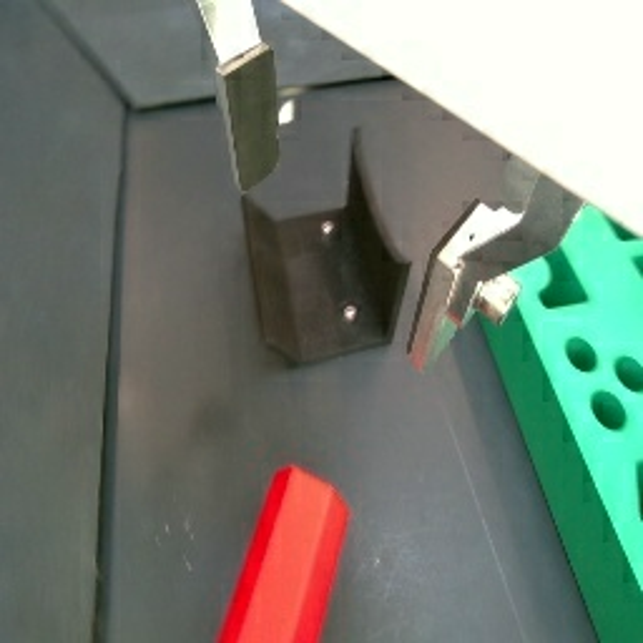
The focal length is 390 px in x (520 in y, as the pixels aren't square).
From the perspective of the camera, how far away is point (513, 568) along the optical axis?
25.0cm

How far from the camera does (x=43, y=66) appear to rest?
384mm

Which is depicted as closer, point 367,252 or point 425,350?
point 425,350

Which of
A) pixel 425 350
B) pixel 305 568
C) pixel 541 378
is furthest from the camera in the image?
pixel 541 378

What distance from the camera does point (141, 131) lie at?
0.441 meters

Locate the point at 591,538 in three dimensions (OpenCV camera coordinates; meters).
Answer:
(0.166, 0.097, 0.232)

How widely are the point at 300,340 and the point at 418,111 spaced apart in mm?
288

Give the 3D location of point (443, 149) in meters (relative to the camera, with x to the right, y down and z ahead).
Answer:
(0.145, -0.145, 0.438)

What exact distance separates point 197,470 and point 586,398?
26.2cm

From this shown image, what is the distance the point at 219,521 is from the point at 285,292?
0.468 ft

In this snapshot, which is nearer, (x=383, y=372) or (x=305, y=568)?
(x=305, y=568)

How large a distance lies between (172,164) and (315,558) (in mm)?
340

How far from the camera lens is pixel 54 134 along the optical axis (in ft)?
1.171

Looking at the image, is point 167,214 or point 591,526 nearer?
point 591,526

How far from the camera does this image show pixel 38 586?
0.697ft

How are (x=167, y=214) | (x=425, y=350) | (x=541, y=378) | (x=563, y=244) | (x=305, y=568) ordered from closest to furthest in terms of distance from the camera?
(x=425, y=350) < (x=305, y=568) < (x=541, y=378) < (x=563, y=244) < (x=167, y=214)

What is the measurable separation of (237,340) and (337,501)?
13.8 cm

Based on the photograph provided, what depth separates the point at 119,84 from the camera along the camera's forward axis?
44.6 cm

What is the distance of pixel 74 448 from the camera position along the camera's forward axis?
0.255 metres

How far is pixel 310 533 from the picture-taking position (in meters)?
0.215

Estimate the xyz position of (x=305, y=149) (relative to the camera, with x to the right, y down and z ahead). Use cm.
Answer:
(-1.0, -14.3, 43.2)

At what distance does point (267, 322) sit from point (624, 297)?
0.865 ft

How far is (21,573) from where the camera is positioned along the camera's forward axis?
0.209m
